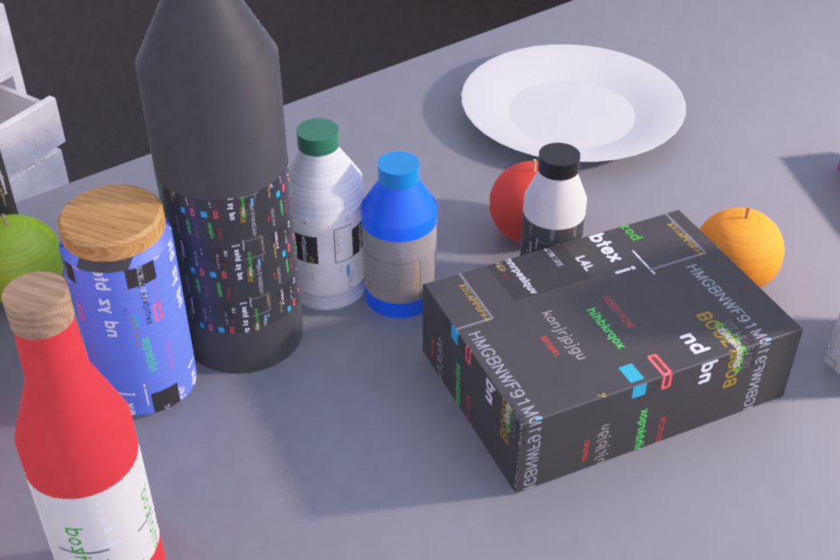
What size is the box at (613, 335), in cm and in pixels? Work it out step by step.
Actual size: about 22.7 cm
Edges: (451, 395), (756, 284)
Size in pixels = sqrt((756 - 451)^2 + (395 - 284)^2) = 325 px
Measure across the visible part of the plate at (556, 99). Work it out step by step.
Actual size: about 21.0 cm
Edges: (462, 87), (684, 117)
Size in pixels = sqrt((684 - 462)^2 + (117 - 87)^2) = 224 px
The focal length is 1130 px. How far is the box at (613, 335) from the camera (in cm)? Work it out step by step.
Distance = focal length * actual size / size in pixels = 1130 * 22.7 / 325 = 78.9 cm
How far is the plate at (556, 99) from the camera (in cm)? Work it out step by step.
Distance = focal length * actual size / size in pixels = 1130 * 21.0 / 224 = 105.9 cm
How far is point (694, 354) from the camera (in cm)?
73.9
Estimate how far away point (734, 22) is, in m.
1.230
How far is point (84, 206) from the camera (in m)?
0.717
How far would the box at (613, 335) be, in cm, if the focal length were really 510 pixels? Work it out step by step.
Distance = focal length * actual size / size in pixels = 510 * 22.7 / 325 = 35.6 cm
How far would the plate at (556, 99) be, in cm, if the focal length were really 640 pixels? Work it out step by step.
Distance = focal length * actual size / size in pixels = 640 * 21.0 / 224 = 60.0 cm
